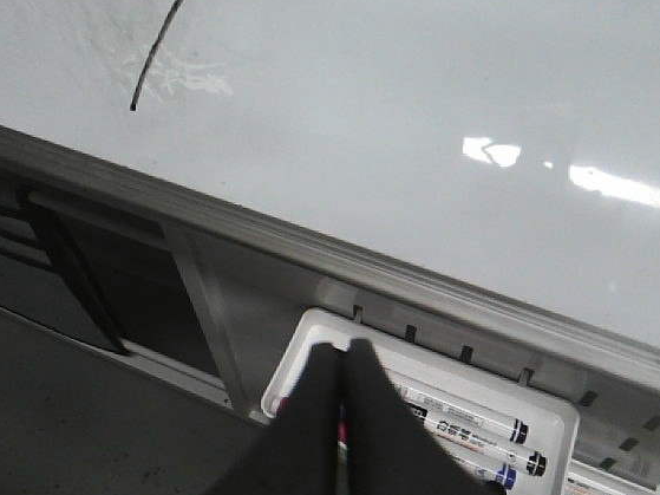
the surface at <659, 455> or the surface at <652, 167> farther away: The surface at <659, 455>
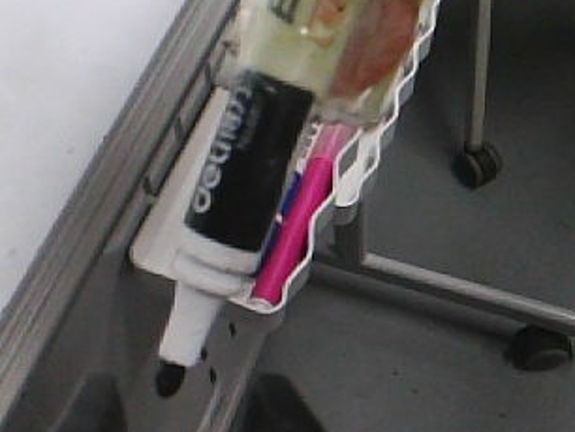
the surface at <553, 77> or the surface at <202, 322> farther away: The surface at <553, 77>
